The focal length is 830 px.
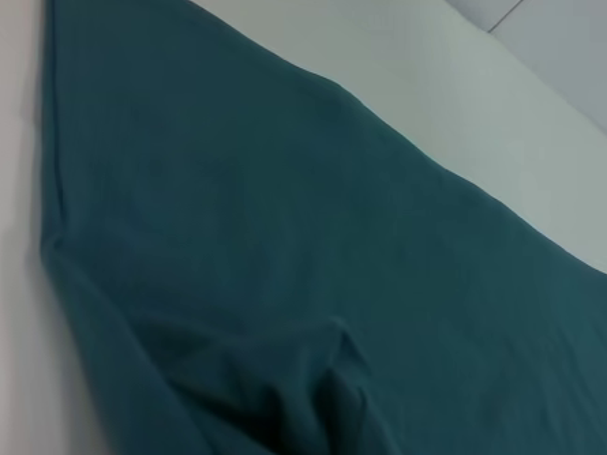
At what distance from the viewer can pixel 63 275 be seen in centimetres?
27.0

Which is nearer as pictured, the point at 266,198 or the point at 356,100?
the point at 266,198

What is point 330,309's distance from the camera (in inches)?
14.58

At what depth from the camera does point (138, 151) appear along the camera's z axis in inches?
13.60

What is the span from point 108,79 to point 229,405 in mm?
159

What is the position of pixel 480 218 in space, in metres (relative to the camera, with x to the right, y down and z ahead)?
(0.121, -0.006, 0.567)

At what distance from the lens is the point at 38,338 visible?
0.830ft

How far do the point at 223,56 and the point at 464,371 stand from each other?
0.210 meters

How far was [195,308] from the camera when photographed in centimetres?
30.6

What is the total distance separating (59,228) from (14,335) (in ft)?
0.161

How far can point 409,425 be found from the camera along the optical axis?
354 millimetres

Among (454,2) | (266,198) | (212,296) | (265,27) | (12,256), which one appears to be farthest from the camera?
(454,2)

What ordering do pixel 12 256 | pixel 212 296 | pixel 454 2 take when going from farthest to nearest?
pixel 454 2
pixel 212 296
pixel 12 256

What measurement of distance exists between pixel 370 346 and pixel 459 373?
65 millimetres

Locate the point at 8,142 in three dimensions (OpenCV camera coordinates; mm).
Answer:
(-104, -30, 299)

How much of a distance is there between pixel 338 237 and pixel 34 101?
0.529ft

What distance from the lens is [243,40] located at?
482 mm

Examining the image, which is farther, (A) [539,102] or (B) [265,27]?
(A) [539,102]

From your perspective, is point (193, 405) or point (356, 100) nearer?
point (193, 405)

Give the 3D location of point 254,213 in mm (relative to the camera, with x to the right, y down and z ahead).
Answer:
(-22, -6, 378)

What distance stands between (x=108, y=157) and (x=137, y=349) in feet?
0.307

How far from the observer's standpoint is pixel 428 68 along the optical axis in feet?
2.325

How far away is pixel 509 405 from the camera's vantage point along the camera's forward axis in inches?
16.87
